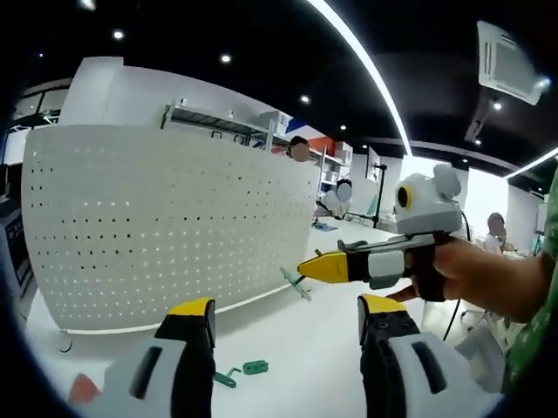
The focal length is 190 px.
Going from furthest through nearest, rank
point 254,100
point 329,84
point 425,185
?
point 254,100 > point 329,84 > point 425,185

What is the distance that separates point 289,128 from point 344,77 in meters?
1.72

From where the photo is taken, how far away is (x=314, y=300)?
483mm

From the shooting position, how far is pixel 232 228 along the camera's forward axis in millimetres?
358

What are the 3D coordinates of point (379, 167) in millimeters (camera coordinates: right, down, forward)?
(1135, -543, 1929)

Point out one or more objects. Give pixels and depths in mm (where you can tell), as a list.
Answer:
- hook [294, 283]
- bench [288, 340]: 321 mm

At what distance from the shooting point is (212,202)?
314 mm

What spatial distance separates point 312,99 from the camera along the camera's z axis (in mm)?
3283

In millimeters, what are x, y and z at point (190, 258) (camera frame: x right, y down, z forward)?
(-172, 82, 302)

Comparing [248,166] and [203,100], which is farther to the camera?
[203,100]

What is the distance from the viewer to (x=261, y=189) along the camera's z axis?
15.34 inches

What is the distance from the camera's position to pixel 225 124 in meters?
2.34

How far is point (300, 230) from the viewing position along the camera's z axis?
1.721 feet

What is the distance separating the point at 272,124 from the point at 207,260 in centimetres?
262.7

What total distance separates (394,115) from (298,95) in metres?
1.89

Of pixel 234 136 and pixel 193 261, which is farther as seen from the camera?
pixel 234 136

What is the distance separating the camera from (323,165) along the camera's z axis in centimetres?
364.9

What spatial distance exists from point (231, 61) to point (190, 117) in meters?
1.14
